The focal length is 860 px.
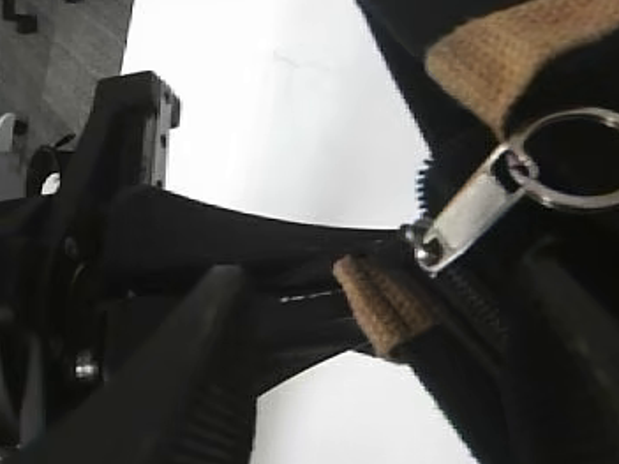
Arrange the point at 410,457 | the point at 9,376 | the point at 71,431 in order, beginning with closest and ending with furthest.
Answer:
1. the point at 71,431
2. the point at 9,376
3. the point at 410,457

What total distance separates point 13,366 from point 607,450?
166mm

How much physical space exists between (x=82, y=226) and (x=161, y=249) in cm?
2.3

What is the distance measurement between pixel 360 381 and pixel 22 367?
28.3cm

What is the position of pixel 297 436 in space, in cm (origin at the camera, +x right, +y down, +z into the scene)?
(-0.6, 12.1, 53.3)

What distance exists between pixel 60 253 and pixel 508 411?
0.138 metres

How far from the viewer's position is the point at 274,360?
0.219 m

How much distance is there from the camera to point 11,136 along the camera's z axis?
3.214m

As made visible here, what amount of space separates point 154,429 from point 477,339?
8.5cm

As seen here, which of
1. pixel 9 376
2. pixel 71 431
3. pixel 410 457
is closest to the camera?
pixel 71 431

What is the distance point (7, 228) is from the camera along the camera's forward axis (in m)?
0.225

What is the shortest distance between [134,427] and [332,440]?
43.2 centimetres

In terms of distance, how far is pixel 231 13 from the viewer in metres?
0.569

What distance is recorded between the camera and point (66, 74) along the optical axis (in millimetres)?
2760

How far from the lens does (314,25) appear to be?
0.494 m

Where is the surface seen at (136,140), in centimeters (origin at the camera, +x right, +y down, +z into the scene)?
(-5.4, -2.9, 27.6)

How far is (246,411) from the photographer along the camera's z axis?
117mm

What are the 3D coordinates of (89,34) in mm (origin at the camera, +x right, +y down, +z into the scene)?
(-649, -586, 2594)

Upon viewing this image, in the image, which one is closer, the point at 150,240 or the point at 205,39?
the point at 150,240

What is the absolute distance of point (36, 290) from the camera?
0.216m

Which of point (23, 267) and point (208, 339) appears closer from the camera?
point (208, 339)

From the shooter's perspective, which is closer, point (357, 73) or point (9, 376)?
point (9, 376)

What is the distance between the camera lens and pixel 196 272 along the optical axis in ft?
0.735
